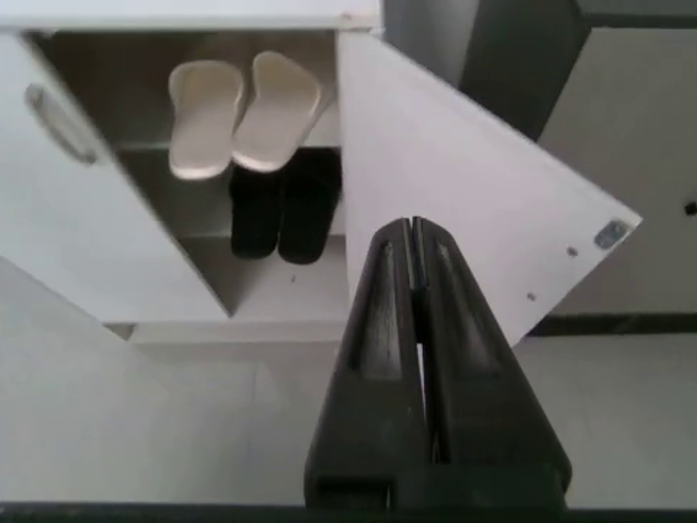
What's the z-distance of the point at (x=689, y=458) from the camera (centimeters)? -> 103.1 cm.
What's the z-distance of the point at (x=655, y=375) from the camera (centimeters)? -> 109.2 cm.
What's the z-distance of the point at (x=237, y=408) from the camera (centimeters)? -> 109.8 cm.
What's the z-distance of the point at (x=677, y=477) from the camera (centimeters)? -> 101.9 cm.
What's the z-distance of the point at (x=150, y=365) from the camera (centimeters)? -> 112.9 cm.
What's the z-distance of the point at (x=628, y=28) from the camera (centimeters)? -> 37.0 cm.
